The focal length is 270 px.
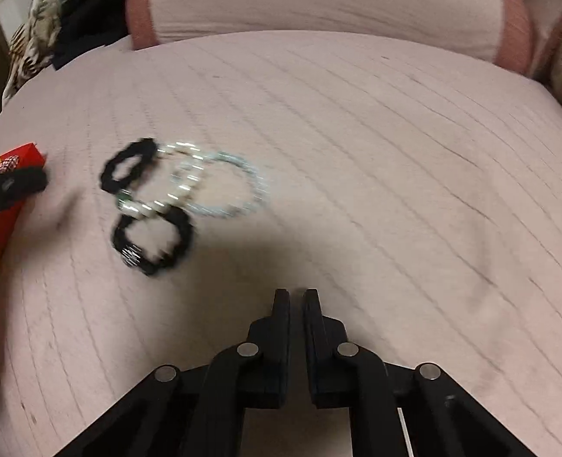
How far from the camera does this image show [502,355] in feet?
0.311

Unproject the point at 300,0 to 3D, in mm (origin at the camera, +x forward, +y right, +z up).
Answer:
(301, 26, 355)

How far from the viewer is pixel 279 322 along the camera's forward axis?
9.4 centimetres

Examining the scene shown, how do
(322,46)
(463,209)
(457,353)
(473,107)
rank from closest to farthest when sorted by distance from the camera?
(457,353), (463,209), (473,107), (322,46)

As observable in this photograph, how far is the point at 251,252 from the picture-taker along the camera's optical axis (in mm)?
142

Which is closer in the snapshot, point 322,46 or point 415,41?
point 322,46

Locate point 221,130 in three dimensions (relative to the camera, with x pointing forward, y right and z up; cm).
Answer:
(19.4, -4.7, 7.6)

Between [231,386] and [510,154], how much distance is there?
0.855 feet

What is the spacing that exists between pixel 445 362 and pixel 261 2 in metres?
0.490

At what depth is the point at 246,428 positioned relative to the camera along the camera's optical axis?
0.096 meters

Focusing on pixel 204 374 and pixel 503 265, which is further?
pixel 503 265

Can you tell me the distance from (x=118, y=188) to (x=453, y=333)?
0.752ft

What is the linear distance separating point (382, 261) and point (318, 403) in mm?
87

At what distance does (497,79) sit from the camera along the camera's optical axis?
24.3cm

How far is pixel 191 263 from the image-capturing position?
0.141 meters

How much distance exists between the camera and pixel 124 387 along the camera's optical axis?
0.345ft

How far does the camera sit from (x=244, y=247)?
14.4 centimetres

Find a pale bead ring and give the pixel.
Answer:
[229,185]
